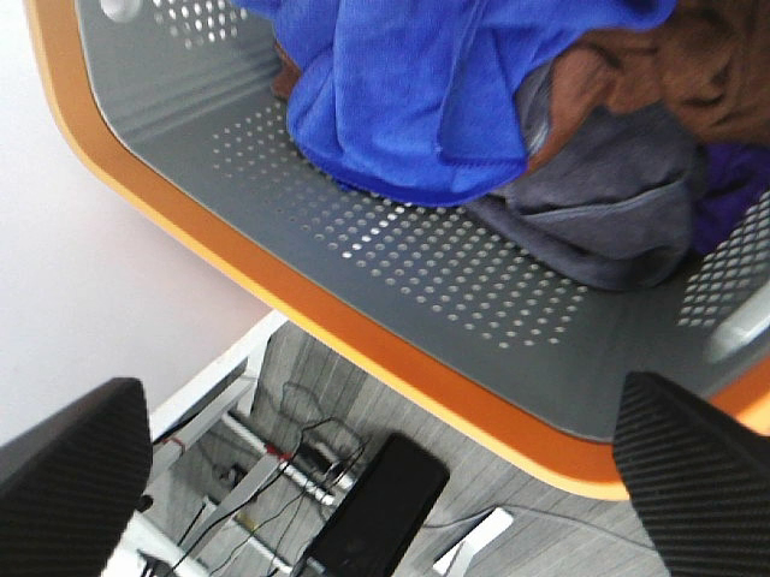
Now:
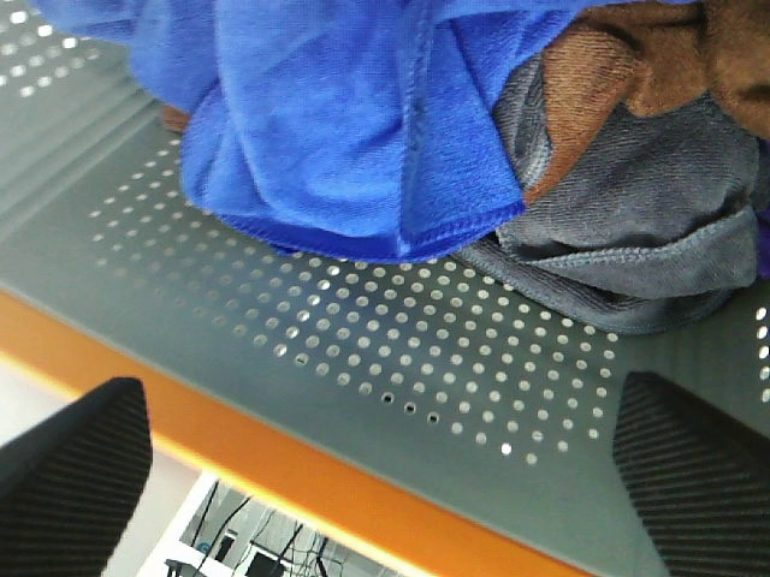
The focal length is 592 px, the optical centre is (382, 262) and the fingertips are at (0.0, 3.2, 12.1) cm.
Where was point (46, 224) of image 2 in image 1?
[182, 134]
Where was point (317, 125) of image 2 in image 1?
[388, 92]
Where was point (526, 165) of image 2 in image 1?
[531, 136]
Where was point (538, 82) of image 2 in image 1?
[547, 80]
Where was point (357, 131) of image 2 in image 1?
[416, 103]
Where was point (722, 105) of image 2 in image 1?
[668, 108]
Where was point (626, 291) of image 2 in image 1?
[594, 247]
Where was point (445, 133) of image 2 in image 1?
[478, 100]
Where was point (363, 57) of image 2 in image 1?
[430, 49]
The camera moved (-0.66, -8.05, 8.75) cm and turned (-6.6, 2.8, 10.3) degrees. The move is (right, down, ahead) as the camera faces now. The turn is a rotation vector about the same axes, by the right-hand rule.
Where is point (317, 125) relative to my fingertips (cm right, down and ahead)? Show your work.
In image 1: (388, 92)
Lens distortion: small
With the camera's turn undone = (388, 92) rotated by (6.6, -2.8, -10.3) degrees = (321, 20)
Disparity in y = 20 - 125 = -105 px
Pixels from centre = 20 - 262 = -242 px
Depth = (focal length * move down - pixels from centre * move ahead) / disparity = (592 * (-8.05) - (-242) * 8.75) / (-105) = (-4765.6 - (-2117.5)) / (-105) = -2648.1 / (-105) = 25.2 cm
Right of the camera = (x - centre x) * depth / focal length = (317 - 382) * 25.2 / 592 = -2.8 cm
Down from the camera = (y - centre y) * depth / focal length = (125 - 262) * 25.2 / 592 = -5.8 cm
From the fingertips = (right, down, depth) - fingertips = (-2.8, -5.8, 25.2) - (0.0, 3.2, 12.1) = (-2.8, -9.0, 13.1) cm
Is that point where the fingertips would close? no
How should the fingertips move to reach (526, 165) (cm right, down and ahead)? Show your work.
In image 1: (531, 136)
Lens distortion: small
With the camera's turn undone = (531, 136) rotated by (6.6, -2.8, -10.3) degrees = (474, 42)
Disparity in y = 42 - 165 = -123 px
Pixels from centre = 42 - 262 = -220 px
Depth = (focal length * move down - pixels from centre * move ahead) / disparity = (592 * (-8.05) - (-220) * 8.75) / (-123) = (-4765.6 - (-1925)) / (-123) = -2840.6 / (-123) = 23.1 cm
Right of the camera = (x - centre x) * depth / focal length = (526 - 382) * 23.1 / 592 = 5.6 cm
Down from the camera = (y - centre y) * depth / focal length = (165 - 262) * 23.1 / 592 = -3.8 cm
From the fingertips = (right, down, depth) - fingertips = (5.6, -3.8, 23.1) - (0.0, 3.2, 12.1) = (5.6, -7.0, 11.0) cm
Is that point where the fingertips would close? no
